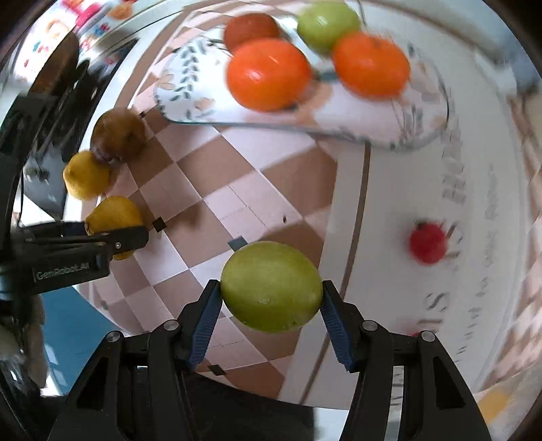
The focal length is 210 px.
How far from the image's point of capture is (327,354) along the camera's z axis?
140 millimetres

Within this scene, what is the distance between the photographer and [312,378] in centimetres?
14.1

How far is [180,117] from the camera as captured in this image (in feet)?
0.48

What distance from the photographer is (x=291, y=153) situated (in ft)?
0.50

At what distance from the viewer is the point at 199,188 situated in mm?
167

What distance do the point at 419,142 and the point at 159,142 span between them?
24.2 centimetres

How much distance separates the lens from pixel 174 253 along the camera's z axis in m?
0.17

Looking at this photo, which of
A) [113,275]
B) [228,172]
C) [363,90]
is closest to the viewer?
[363,90]

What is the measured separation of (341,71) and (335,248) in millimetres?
128

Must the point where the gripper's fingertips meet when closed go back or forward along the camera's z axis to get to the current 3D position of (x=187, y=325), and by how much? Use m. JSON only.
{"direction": "back", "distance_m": 0.056}

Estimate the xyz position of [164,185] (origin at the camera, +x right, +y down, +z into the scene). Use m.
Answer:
(-0.098, -0.042, 0.175)

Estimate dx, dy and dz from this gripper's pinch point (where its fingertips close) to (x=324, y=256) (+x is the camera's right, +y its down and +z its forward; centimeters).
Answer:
(3.8, -1.8, 1.5)

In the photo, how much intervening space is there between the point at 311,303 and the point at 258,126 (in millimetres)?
132

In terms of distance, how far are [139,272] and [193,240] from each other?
0.257 ft

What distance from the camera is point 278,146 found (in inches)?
6.04

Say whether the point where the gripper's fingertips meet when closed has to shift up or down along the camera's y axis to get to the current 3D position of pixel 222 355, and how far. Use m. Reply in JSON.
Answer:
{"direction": "down", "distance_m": 0.074}

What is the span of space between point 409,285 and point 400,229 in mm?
43

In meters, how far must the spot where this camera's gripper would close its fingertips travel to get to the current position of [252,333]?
0.05

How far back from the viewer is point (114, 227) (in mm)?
134

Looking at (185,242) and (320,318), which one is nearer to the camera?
(320,318)

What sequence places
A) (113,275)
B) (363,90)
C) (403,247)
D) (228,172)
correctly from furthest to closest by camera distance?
(113,275)
(228,172)
(403,247)
(363,90)

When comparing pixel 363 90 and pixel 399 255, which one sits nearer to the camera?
pixel 363 90

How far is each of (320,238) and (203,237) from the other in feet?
0.30

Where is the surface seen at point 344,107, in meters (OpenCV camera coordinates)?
(0.058, -0.095, 0.135)

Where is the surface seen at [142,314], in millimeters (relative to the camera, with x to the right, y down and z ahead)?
(-133, 88, 178)

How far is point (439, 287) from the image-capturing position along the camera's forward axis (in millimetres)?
122

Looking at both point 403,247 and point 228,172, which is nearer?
point 403,247
